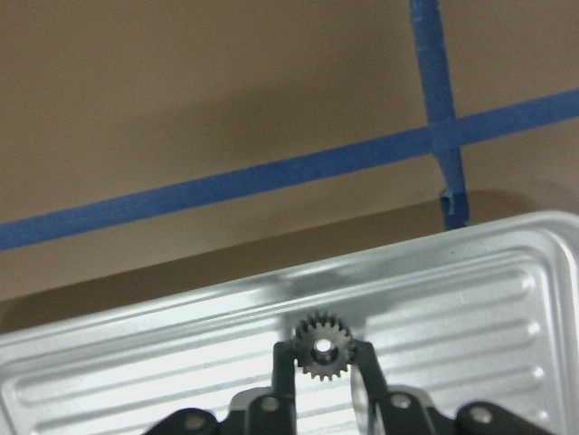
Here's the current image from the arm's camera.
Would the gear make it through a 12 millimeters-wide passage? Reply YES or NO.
NO
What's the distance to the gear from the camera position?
Around 152 millimeters.
